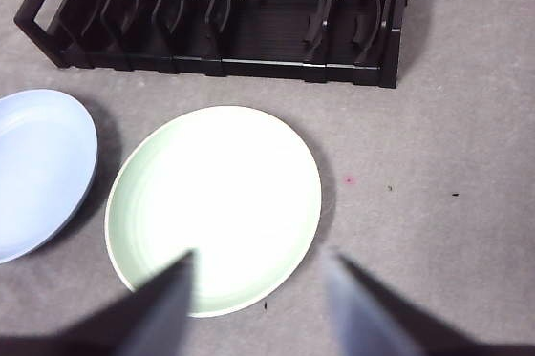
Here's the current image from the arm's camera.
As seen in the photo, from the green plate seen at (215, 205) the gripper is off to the right.
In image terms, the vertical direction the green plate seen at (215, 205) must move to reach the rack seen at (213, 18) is up.
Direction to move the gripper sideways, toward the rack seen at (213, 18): left.
